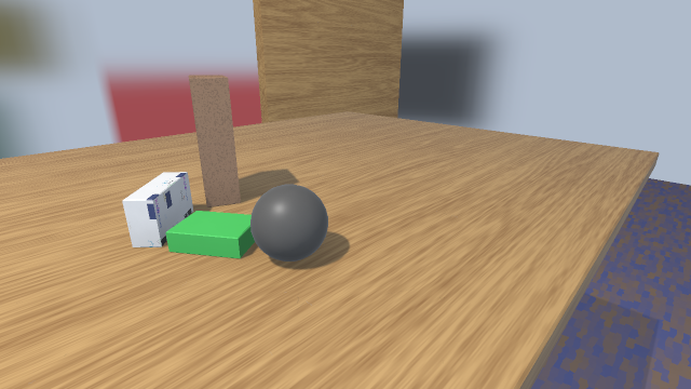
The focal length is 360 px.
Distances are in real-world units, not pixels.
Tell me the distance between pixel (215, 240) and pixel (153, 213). 0.06m
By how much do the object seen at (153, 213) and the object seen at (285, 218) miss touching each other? 0.09m
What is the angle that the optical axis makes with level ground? 20°
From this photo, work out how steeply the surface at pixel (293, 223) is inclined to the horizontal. 67°
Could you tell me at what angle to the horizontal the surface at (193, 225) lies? 0°
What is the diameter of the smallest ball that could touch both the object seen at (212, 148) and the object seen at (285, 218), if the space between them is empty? 0.12m
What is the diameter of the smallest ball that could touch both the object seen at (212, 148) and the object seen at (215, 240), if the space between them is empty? 0.06m
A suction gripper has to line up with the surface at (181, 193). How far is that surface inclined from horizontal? 90°
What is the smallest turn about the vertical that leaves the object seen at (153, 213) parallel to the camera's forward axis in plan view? 3°
